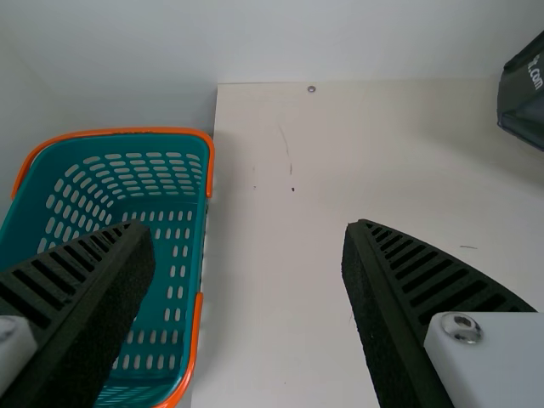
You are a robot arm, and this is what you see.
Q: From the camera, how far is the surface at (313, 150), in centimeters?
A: 53.0cm
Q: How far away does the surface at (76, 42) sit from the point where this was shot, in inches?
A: 20.6in
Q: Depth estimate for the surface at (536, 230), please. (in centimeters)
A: 45.9cm
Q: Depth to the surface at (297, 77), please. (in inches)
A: 23.3in
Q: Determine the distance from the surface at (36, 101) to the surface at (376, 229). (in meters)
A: 0.678m
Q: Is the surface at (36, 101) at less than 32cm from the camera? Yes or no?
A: no
